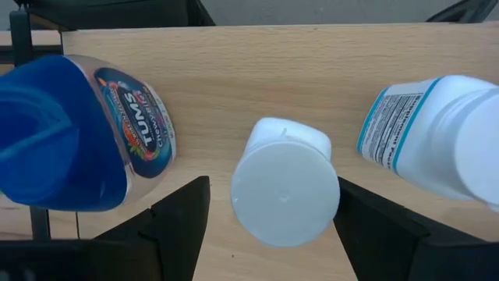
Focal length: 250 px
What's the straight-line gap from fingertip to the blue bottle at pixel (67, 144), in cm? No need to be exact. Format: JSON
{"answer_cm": 8}
